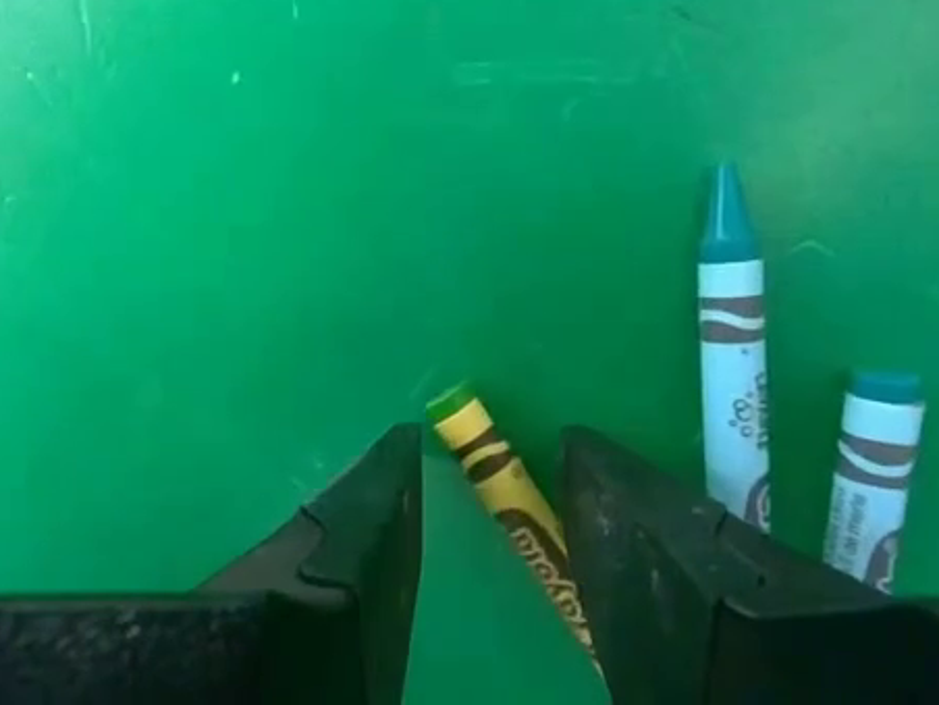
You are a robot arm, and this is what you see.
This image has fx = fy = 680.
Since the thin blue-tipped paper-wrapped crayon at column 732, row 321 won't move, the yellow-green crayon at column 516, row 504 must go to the right in the image to meet it.
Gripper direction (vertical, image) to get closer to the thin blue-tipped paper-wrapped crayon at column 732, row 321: up.
